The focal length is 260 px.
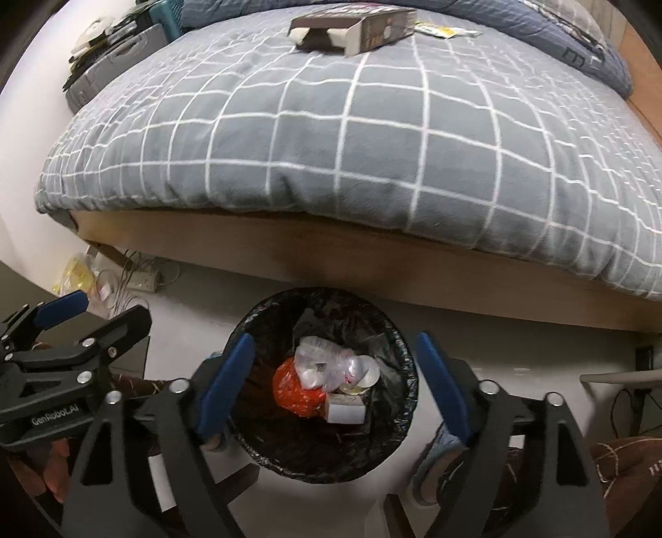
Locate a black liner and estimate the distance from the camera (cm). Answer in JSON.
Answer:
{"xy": [408, 364], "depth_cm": 31.2}

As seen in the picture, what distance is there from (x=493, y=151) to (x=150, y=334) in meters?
0.87

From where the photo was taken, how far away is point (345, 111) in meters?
0.14

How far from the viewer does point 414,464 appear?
0.44 metres

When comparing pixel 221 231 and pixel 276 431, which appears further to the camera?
pixel 276 431

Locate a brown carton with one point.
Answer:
(355, 30)

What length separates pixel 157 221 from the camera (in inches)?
10.58

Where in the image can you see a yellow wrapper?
(438, 29)

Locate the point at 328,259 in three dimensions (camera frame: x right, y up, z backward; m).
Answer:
(-0.009, 0.011, -0.277)

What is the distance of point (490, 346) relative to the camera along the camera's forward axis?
1.761 ft

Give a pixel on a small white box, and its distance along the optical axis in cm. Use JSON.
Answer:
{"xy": [345, 409], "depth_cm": 41.7}

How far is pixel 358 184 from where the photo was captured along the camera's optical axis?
0.15 metres

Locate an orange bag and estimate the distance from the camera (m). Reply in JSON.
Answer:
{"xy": [291, 389], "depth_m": 0.452}

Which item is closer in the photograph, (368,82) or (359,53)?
(368,82)

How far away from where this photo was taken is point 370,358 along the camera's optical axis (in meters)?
0.47

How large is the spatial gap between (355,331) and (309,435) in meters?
0.21

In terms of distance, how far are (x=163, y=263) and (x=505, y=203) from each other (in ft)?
2.92

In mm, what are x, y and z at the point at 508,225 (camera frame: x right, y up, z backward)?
(112, 29, -137)

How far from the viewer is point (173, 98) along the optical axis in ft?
0.54

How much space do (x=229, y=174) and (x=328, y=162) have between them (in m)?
0.07

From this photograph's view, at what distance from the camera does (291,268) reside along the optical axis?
32.8cm

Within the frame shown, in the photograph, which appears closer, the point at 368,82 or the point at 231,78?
the point at 368,82
